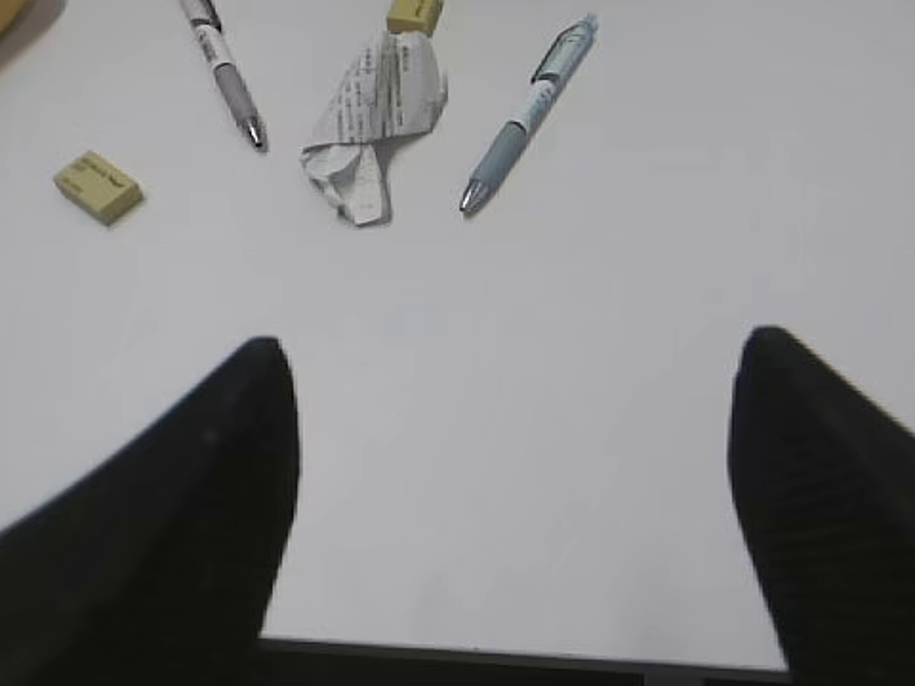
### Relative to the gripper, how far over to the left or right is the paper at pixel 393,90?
Left: 2 in.

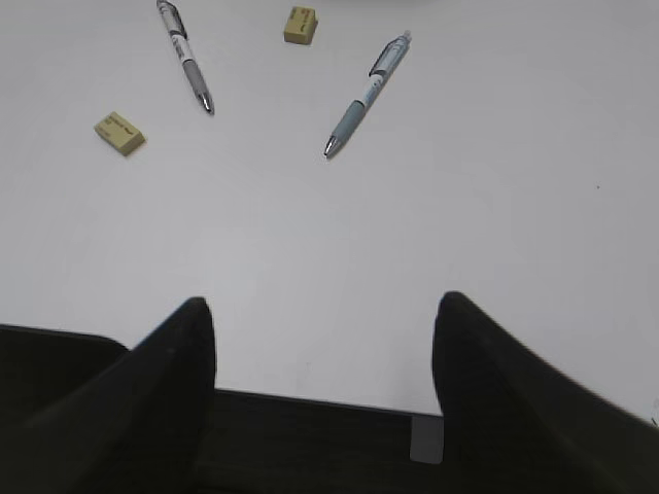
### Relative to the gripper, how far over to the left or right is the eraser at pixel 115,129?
Left: 6 in.

